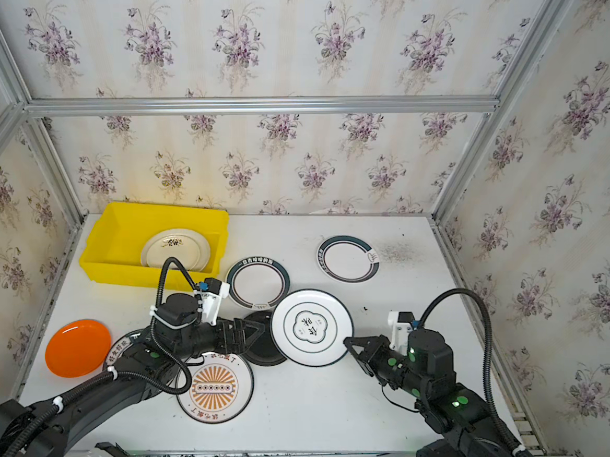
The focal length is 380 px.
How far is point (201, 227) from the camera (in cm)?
116.0
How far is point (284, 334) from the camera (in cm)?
82.8
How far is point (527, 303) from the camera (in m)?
0.929
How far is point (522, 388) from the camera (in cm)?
93.2
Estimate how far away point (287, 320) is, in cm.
84.5
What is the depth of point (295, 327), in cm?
83.6
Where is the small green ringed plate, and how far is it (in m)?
(347, 259), 1.132 m
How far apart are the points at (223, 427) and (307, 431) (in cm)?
17.9
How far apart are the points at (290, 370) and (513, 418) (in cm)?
50.2
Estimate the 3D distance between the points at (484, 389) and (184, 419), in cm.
57.6
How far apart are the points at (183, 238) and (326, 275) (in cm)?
43.4
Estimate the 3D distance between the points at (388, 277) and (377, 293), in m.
0.070
